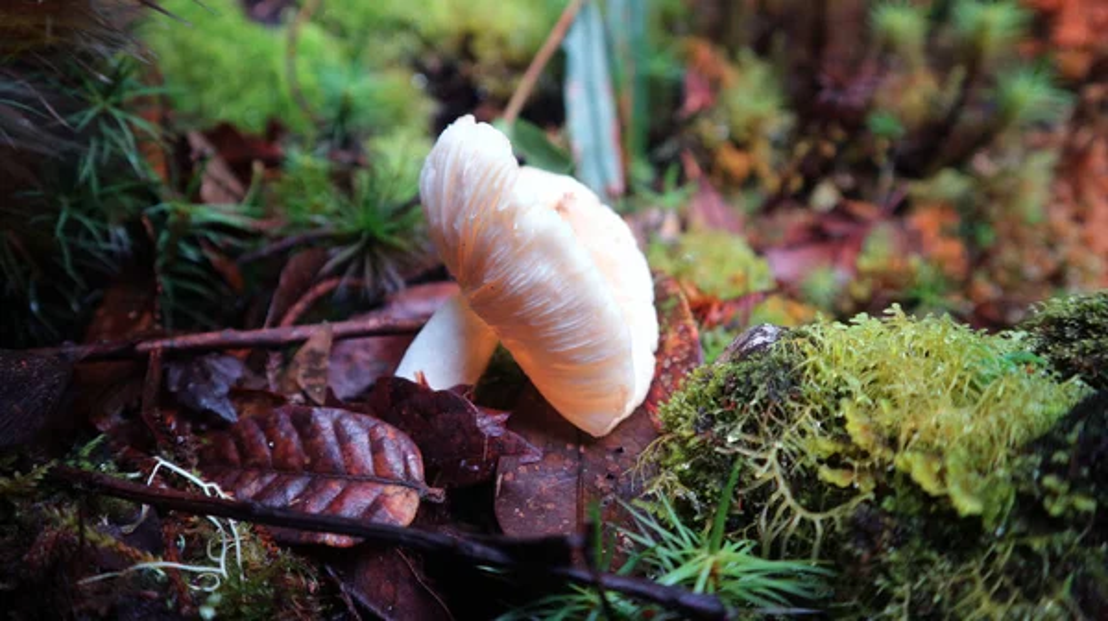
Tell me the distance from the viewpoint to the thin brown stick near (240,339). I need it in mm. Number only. 191
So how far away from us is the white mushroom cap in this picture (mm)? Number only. 157
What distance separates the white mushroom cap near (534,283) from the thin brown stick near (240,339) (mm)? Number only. 75
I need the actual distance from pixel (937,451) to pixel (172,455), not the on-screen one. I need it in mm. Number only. 136
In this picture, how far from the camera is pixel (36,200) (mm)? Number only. 195
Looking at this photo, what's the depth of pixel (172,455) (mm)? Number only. 165
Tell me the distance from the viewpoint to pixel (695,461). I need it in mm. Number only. 154
